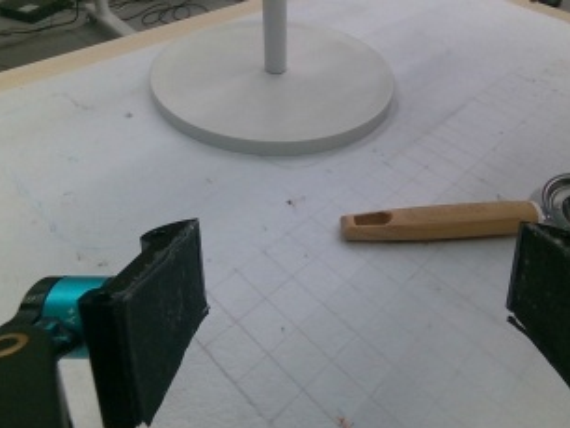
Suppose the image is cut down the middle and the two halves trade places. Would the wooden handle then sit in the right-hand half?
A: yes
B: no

B

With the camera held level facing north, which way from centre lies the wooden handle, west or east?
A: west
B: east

B

